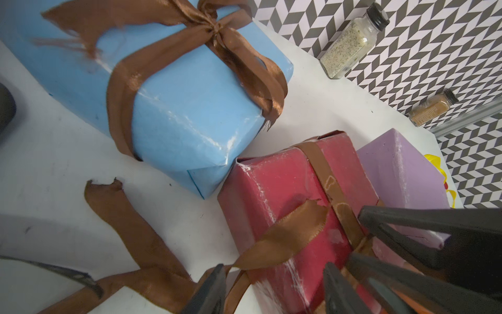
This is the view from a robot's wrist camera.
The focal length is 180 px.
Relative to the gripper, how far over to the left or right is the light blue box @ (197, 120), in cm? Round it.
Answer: It comes to 4 cm to the left.
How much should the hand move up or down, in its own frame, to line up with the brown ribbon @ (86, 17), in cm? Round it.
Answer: The gripper should go 11 cm up.
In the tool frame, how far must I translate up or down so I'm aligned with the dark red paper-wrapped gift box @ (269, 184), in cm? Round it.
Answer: Move 2 cm up.
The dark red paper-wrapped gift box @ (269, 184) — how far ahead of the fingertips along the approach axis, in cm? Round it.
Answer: About 4 cm along the axis.
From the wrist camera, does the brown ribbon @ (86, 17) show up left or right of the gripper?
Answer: Pretty sure it's left.
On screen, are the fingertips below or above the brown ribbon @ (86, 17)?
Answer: The fingertips appear below the brown ribbon @ (86, 17) in the picture.
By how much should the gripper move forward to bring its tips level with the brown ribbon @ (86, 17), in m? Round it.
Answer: About 0.04 m along the axis.
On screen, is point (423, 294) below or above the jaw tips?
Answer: Point (423, 294) appears below the jaw tips in the picture.
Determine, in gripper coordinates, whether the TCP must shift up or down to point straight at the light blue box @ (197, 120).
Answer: Go up.
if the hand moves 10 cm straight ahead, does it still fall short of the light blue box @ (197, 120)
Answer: no
